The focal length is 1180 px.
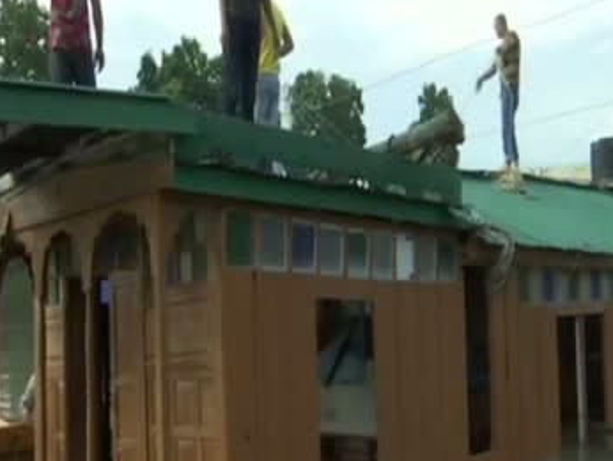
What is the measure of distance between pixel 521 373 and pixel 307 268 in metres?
4.11

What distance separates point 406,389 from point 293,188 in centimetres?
239

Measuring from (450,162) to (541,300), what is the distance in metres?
2.40

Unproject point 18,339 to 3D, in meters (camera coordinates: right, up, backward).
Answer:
(-7.74, -2.93, -31.55)

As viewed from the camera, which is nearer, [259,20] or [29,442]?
[259,20]

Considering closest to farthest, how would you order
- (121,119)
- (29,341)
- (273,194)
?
(121,119)
(273,194)
(29,341)

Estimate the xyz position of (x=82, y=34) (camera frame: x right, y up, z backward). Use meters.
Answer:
(-1.79, 1.56, -9.35)

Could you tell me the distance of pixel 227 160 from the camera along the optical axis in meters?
8.45

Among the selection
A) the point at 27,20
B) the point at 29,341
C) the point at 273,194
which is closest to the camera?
the point at 273,194

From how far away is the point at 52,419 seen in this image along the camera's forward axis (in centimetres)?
1089

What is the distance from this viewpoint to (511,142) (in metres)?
15.1

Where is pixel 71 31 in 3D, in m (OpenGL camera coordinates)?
(-1.86, 1.58, -9.28)

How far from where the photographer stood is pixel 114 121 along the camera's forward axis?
24.6 feet

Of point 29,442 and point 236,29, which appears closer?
point 236,29

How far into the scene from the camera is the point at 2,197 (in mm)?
10655

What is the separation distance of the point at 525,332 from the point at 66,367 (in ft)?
16.5

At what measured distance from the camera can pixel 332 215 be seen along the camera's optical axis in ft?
31.7

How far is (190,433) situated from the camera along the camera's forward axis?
883 cm

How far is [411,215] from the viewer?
34.7 ft

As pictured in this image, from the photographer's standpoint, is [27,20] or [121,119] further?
[27,20]

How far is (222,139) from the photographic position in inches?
333

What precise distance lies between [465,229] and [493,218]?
3.98 feet

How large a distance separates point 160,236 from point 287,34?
12.0 ft
